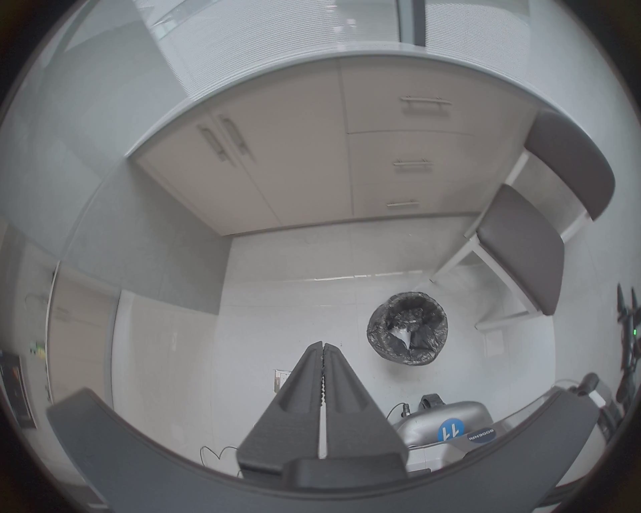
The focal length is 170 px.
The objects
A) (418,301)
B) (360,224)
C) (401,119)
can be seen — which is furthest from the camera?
(360,224)

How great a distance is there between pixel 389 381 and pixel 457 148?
954mm

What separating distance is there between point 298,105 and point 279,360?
0.981 m

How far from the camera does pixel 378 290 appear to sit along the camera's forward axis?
799 millimetres

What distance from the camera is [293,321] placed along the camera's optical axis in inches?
31.74

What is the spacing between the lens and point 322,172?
23.47 inches

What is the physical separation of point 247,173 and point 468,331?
1.185m

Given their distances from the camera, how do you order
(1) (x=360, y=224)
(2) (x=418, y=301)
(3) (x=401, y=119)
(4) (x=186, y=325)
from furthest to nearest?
(1) (x=360, y=224) → (4) (x=186, y=325) → (2) (x=418, y=301) → (3) (x=401, y=119)

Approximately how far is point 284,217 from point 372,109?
60.7cm

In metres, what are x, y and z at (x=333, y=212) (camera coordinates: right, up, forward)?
(0.061, 0.210, 0.815)

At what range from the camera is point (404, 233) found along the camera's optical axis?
2.941ft

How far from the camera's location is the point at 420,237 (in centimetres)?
86.7

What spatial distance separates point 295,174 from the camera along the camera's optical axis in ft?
1.979

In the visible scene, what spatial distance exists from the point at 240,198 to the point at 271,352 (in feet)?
2.408

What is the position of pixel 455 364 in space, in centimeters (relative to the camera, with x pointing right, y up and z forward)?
(61.7, -49.4, 57.5)

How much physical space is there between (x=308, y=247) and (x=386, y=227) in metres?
0.453

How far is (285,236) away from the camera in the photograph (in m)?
1.030

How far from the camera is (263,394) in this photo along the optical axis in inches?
26.42

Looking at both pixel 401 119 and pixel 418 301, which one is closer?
pixel 401 119

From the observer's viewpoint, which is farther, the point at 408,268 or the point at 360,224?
the point at 360,224

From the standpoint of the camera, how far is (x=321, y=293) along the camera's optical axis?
845 millimetres

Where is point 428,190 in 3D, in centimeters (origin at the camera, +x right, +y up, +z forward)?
(47.3, 28.8, 64.8)

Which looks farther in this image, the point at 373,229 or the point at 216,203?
the point at 373,229
